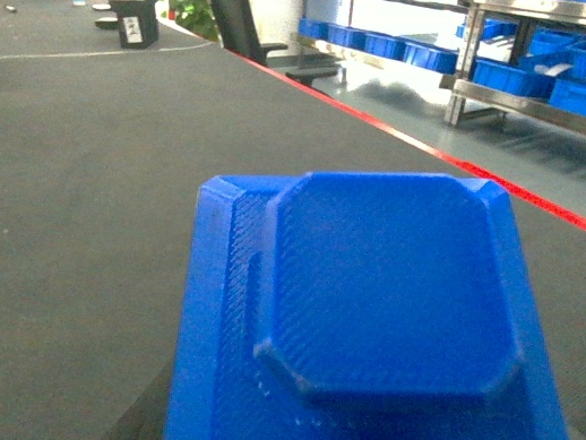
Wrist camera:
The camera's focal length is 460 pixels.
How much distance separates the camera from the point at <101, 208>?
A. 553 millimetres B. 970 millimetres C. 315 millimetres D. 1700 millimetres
A.
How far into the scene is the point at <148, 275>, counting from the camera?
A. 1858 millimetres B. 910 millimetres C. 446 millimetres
C.
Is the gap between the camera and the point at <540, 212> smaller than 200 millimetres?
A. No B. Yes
A.
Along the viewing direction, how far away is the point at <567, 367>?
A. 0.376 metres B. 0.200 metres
A.
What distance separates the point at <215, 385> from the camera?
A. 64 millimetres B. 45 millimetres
A.
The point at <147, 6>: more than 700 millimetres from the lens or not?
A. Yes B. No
A.
